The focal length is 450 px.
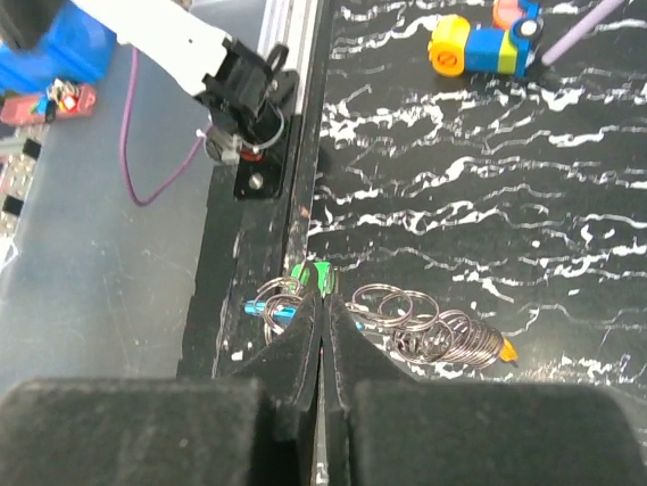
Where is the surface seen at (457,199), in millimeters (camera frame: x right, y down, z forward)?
(151, -49, 501)

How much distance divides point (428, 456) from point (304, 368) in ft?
0.188

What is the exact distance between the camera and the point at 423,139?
0.540m

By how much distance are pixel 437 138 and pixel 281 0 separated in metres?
0.368

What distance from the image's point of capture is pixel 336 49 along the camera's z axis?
63.0 centimetres

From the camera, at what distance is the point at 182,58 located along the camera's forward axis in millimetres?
462

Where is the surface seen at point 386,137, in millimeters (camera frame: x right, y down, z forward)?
(78, -132, 558)

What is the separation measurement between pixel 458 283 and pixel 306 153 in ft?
0.860

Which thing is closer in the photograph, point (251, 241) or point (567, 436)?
point (567, 436)

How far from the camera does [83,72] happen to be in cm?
76.7

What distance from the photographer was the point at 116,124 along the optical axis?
743mm

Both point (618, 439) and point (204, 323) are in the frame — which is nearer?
point (618, 439)

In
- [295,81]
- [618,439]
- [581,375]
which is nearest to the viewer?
[618,439]

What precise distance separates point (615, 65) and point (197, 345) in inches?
23.07

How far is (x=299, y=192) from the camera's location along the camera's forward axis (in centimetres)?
57.9

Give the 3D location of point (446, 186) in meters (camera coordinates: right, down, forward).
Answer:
(0.141, -0.065, 0.512)

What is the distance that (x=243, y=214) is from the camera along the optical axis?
23.48 inches

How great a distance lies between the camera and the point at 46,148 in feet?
2.594

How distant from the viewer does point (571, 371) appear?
41.2 cm

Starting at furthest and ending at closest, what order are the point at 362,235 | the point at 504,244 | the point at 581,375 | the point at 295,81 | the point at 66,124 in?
the point at 66,124, the point at 295,81, the point at 362,235, the point at 504,244, the point at 581,375

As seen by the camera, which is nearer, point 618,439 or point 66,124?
point 618,439

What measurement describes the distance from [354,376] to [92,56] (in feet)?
2.851

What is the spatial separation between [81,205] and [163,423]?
0.781 m
